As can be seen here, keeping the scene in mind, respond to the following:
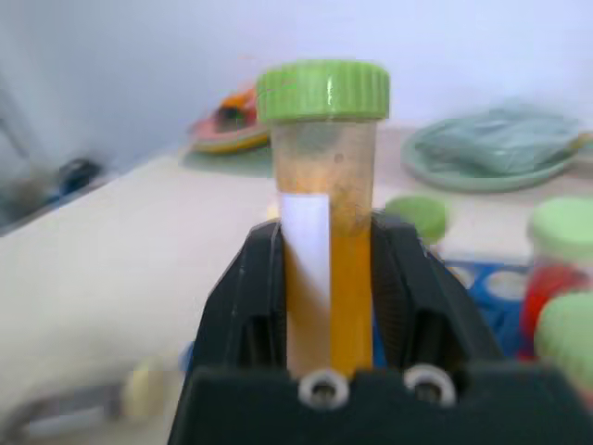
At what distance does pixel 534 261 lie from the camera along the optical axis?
0.586 ft

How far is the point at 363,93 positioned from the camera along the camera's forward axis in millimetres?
75

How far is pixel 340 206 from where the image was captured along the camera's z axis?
0.267 ft

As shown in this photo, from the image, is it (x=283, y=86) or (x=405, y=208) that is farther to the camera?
(x=405, y=208)

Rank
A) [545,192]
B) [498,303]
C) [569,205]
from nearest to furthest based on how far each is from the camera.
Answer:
[569,205], [498,303], [545,192]

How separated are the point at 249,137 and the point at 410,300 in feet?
1.965

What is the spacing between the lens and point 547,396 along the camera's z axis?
1.79 inches

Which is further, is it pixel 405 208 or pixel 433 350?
pixel 405 208

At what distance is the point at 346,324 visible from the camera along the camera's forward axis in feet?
0.296

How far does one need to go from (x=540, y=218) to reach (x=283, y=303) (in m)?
0.150

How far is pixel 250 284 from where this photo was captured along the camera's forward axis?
0.069 meters

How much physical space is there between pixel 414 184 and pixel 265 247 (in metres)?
0.394

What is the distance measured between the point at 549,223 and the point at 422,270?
0.423 ft

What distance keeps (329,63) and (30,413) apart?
30.3cm

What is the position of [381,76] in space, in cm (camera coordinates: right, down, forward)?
(1.9, -3.1, 7.8)

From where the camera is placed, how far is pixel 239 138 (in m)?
0.629

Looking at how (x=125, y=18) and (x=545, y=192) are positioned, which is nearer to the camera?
(x=545, y=192)

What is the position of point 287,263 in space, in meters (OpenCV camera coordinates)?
(-0.001, 0.010, 0.086)

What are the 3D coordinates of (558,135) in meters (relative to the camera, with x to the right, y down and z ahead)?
(0.270, -0.087, 0.368)

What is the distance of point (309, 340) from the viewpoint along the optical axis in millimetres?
90

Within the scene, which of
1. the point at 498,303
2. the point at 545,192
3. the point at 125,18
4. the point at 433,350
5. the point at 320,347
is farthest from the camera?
the point at 125,18

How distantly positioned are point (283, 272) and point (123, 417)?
0.774 ft

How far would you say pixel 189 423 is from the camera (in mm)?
46
